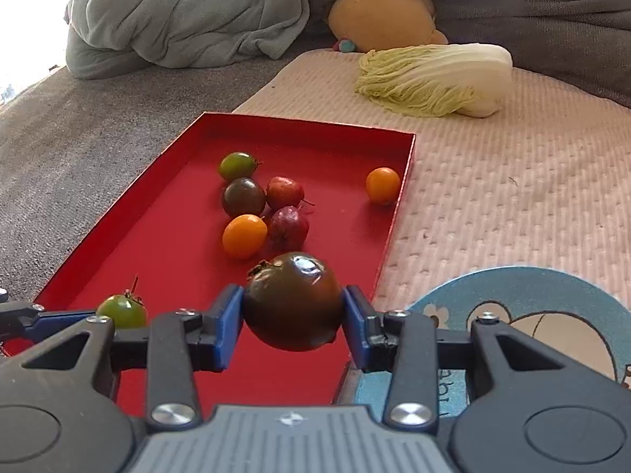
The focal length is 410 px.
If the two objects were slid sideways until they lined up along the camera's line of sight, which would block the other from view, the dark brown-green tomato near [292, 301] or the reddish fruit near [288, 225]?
The dark brown-green tomato
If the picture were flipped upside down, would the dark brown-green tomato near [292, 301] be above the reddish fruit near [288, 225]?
Yes
